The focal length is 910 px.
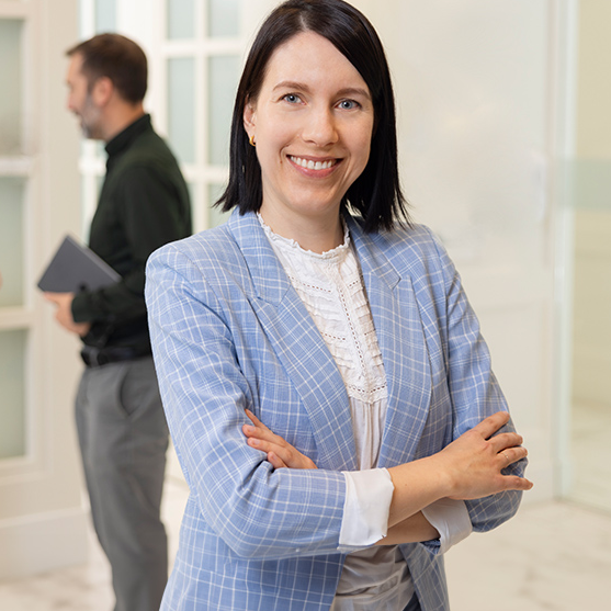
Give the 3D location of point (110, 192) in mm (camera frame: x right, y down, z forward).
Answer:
(-536, -310, 2511)

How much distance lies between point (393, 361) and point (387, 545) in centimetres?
26

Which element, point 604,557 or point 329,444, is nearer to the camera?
point 329,444

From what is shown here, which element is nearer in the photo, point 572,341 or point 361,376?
point 361,376

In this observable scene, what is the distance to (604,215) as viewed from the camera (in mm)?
3729

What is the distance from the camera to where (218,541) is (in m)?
1.20

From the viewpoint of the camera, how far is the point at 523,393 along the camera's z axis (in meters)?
3.84

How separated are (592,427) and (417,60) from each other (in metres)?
1.68

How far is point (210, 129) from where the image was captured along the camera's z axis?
3976 mm

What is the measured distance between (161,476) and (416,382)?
1469 mm

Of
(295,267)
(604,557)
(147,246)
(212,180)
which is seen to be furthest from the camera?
(212,180)

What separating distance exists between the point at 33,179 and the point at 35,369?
0.66m

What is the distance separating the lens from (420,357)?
51.0 inches

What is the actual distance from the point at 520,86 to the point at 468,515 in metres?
2.73

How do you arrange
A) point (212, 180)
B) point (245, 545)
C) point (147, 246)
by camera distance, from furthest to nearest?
point (212, 180) > point (147, 246) > point (245, 545)

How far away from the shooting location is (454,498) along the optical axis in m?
1.25

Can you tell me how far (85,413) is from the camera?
255 centimetres

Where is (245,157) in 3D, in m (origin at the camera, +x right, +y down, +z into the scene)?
(-0.09, -0.23, 1.39)

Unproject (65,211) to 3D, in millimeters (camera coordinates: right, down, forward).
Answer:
(-842, -330, 3205)

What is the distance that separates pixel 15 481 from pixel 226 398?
7.49ft

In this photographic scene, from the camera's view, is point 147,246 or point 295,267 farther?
point 147,246

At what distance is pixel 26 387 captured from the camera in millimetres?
3224

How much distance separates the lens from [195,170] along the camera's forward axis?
405 centimetres
